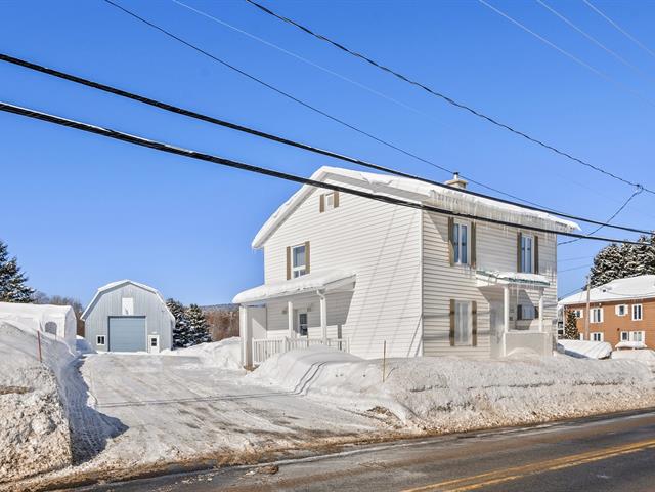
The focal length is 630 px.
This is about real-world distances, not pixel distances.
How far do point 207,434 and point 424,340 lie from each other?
11.3m

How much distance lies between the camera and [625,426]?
1430 centimetres

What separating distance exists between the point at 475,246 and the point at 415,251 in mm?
3369

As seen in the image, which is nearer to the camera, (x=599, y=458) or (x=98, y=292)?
(x=599, y=458)

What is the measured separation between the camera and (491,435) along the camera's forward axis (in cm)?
1334

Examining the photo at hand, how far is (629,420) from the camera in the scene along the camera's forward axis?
15.8 meters

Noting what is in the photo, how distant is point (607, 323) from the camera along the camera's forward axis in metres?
60.7

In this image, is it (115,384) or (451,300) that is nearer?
(115,384)

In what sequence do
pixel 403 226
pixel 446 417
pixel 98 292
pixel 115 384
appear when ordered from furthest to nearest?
1. pixel 98 292
2. pixel 403 226
3. pixel 115 384
4. pixel 446 417

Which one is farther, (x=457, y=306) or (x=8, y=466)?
(x=457, y=306)

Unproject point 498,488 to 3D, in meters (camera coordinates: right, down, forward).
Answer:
(2.11, 2.98, 7.74)

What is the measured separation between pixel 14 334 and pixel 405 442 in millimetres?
11766

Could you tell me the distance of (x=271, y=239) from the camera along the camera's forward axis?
30.6m

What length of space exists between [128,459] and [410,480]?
4.60 m

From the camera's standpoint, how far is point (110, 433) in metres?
11.7

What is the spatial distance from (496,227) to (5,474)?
800 inches

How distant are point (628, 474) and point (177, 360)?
23371mm

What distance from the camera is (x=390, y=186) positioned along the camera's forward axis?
23703mm

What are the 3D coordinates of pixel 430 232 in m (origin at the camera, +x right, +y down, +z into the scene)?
(3.69, -0.50, 22.53)

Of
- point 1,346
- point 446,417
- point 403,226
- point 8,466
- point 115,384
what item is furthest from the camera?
point 403,226

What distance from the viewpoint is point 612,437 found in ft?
40.9

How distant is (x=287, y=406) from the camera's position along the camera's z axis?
15.8 meters

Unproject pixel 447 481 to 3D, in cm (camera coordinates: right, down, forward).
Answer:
(156, 304, 814)
